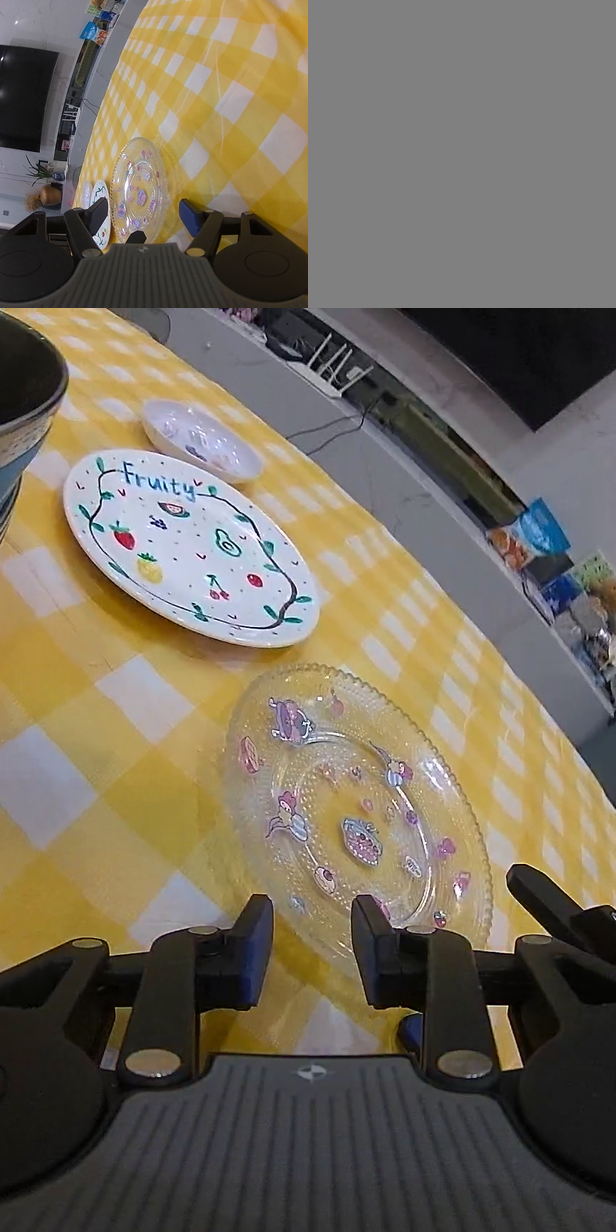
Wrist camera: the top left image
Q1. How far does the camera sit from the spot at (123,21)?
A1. about 44.4 in

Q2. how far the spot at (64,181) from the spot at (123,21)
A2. about 73.2 in

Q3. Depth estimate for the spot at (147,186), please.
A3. about 8.2 in

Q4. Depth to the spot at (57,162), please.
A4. about 76.8 in

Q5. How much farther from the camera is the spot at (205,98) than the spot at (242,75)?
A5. about 1.3 in

